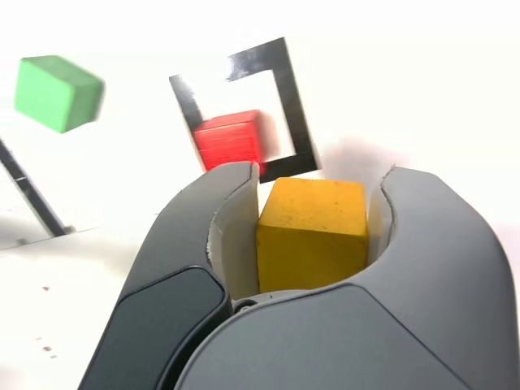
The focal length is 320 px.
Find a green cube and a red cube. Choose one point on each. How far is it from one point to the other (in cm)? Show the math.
Green cube: at (58, 93), depth ≈ 22.0 cm
Red cube: at (229, 140), depth ≈ 22.1 cm
Offset in the image plane ≈ 12.5 cm
Depth offset = 22.1 - 22.0 = 0.1 cm
Straight-line distance = √(offset in the image plane² + depth offset²) = √(12.5² + 0.1²) = 12.5 cm
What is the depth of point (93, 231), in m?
0.325
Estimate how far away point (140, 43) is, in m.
0.238
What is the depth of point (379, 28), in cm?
21.7
